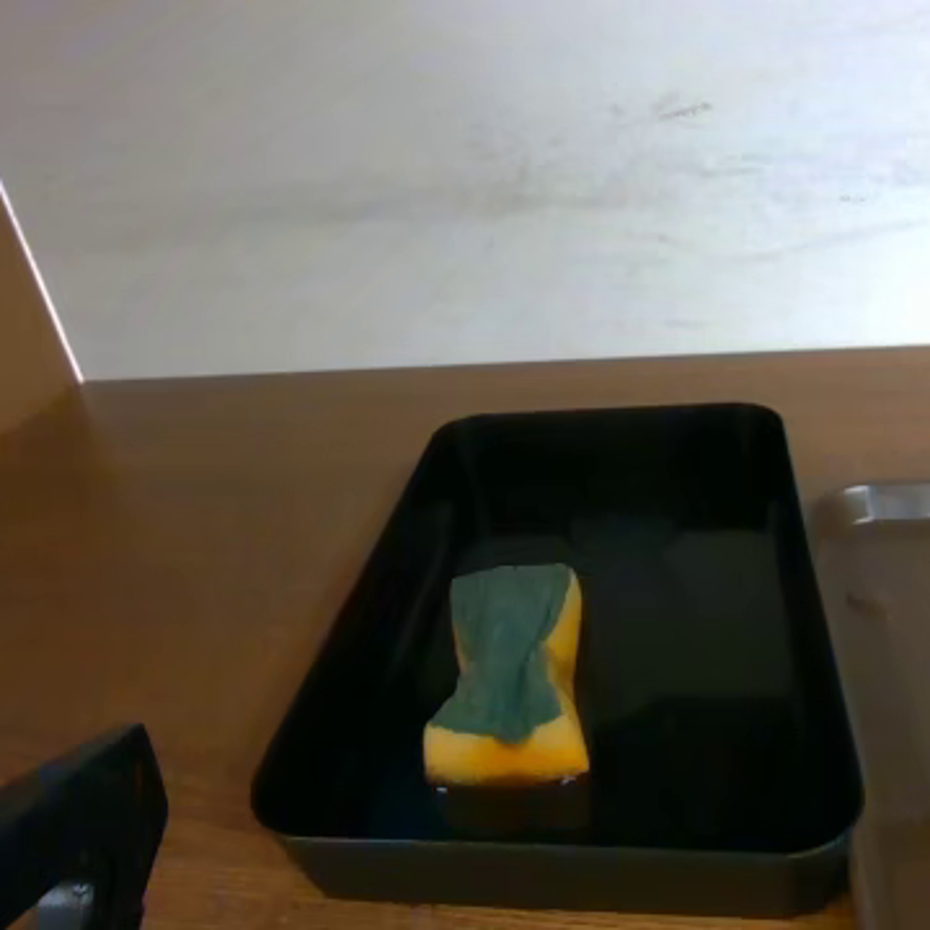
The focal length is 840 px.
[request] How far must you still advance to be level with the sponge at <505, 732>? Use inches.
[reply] about 5.7in
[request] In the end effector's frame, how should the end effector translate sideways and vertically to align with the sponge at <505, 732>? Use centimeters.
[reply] left 2.5cm, down 13.4cm
